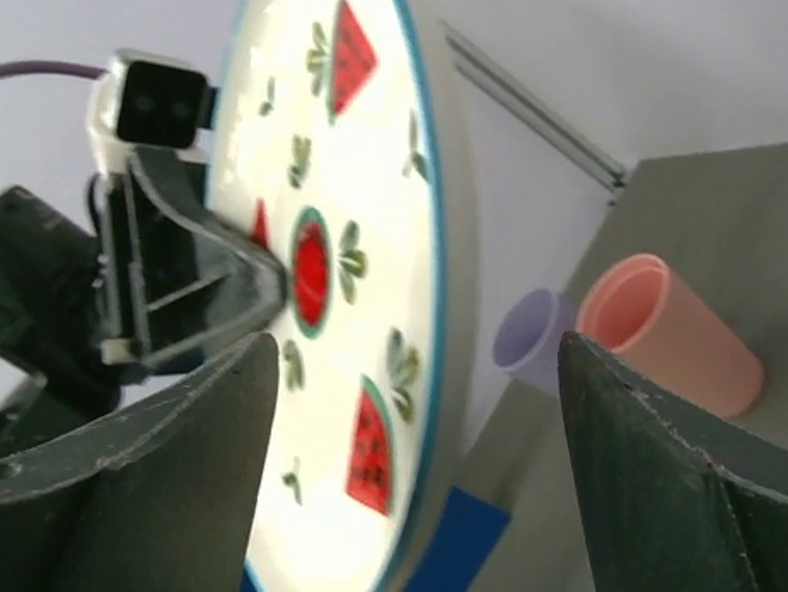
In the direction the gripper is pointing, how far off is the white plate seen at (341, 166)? 0.061 m
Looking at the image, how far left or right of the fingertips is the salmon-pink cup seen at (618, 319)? 0.149 m to the right
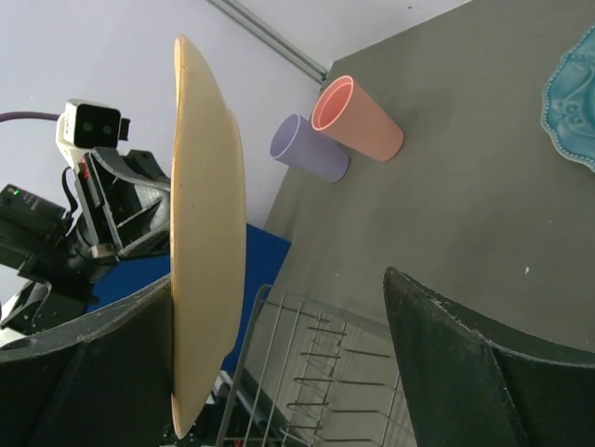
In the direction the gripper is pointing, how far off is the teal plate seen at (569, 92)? 0.255 m
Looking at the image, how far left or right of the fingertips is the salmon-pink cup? 0.071 m to the right
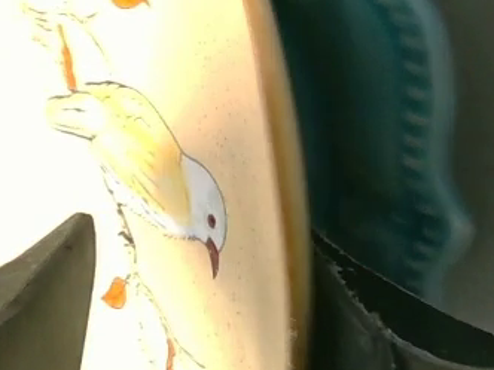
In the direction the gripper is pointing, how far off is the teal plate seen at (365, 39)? 0.008 m
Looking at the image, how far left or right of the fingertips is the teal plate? 0.036 m to the right
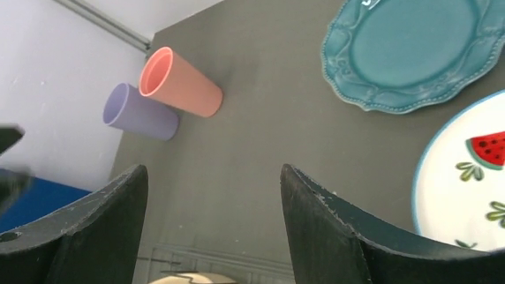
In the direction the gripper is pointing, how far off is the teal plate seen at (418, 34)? 0.250 m
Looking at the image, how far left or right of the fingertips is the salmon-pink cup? 0.075 m to the left
